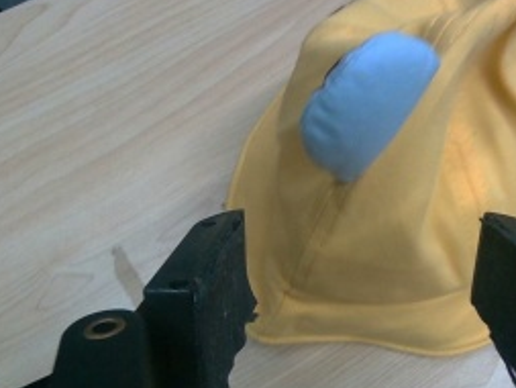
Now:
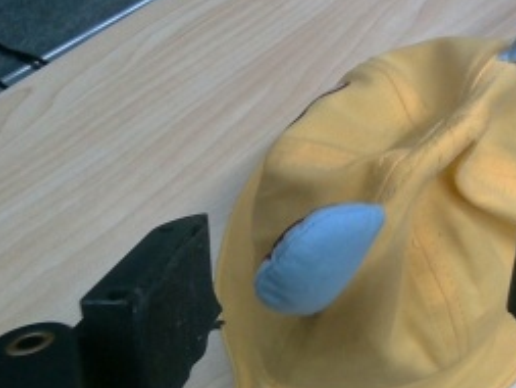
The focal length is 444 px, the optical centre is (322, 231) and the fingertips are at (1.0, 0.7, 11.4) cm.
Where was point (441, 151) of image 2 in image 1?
[498, 10]
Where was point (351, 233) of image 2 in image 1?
[411, 63]
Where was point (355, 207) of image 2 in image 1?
[415, 39]
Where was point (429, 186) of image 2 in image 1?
[470, 75]
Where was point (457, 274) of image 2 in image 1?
[489, 177]
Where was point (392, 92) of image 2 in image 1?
out of view
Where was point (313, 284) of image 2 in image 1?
[366, 114]
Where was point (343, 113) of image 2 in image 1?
[381, 7]
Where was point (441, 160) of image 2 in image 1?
[496, 21]
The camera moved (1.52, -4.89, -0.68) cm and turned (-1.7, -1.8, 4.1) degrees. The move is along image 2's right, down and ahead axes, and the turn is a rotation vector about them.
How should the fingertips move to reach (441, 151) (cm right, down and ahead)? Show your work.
In image 1: (498, 10)
Lens distortion: small
Corrected for the turn = (498, 10) rotated by (1.7, 1.8, -4.1) degrees = (500, -23)
Parallax in y = -23 - 151 = -174 px
Pixels from centre = -23 - 231 = -254 px
Depth = (focal length · move down - pixels from centre · move ahead) / parallax = (444 · (-4.89) - (-254) · (-0.68)) / (-174) = (-2171.16 - 172.72) / (-174) = -2343.88 / (-174) = 13.5 cm
Right of the camera = (x - centre x) · depth / focal length = (441 - 322) · 13.5 / 444 = 3.6 cm
Down from the camera = (y - centre y) · depth / focal length = (151 - 231) · 13.5 / 444 = -2.4 cm
From the fingertips = (right, down, depth) - fingertips = (3.6, -2.4, 13.5) - (1.0, 0.7, 11.4) = (2.6, -3.1, 2.1) cm
Between the fingers? no
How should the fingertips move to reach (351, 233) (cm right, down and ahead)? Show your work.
In image 1: (411, 63)
Lens distortion: small
Corrected for the turn = (411, 63) rotated by (1.7, 1.8, -4.1) degrees = (414, 40)
Parallax in y = 40 - 233 = -193 px
Pixels from centre = 40 - 231 = -191 px
Depth = (focal length · move down - pixels from centre · move ahead) / parallax = (444 · (-4.89) - (-191) · (-0.68)) / (-193) = (-2171.16 - 129.88) / (-193) = -2301.04 / (-193) = 11.9 cm
Right of the camera = (x - centre x) · depth / focal length = (351 - 322) · 11.9 / 444 = 0.8 cm
Down from the camera = (y - centre y) · depth / focal length = (233 - 231) · 11.9 / 444 = 0.1 cm
From the fingertips = (right, down, depth) - fingertips = (0.8, 0.1, 11.9) - (1.0, 0.7, 11.4) = (-0.2, -0.6, 0.5) cm
Between the fingers? maybe
